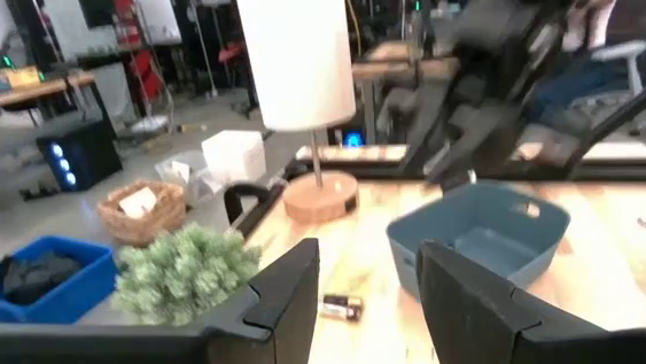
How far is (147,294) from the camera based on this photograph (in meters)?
0.34

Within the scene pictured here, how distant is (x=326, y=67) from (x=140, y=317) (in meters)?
0.39

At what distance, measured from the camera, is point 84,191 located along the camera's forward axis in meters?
3.25

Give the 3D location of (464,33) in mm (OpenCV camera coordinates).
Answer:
(110, -115, 286)

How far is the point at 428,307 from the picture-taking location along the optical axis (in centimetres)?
9.2

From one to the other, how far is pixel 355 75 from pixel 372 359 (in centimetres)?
178.0

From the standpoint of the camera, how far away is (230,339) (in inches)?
1.67

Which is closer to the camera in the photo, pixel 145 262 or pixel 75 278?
pixel 145 262

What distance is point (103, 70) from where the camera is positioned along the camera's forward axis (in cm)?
381.5

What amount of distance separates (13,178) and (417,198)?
150.76 inches

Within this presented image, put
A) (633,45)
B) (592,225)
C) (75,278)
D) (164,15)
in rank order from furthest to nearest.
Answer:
(164,15) > (633,45) > (75,278) > (592,225)

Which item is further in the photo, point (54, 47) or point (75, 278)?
point (54, 47)

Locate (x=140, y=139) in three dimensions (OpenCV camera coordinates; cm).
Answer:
(-199.7, -46.3, 414.7)

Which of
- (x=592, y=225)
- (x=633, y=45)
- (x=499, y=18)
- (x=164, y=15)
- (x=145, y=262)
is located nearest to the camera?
(x=499, y=18)

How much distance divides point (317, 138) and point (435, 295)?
572mm

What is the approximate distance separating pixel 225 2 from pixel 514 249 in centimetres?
490.9

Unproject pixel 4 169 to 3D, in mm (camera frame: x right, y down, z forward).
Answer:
(-2716, -105, 3241)

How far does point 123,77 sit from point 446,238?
435.6cm

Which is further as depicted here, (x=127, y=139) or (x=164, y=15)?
(x=164, y=15)

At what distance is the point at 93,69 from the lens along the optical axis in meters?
3.69

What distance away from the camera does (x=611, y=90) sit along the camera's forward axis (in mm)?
2085

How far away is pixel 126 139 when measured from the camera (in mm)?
4071

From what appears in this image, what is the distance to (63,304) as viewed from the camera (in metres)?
1.73
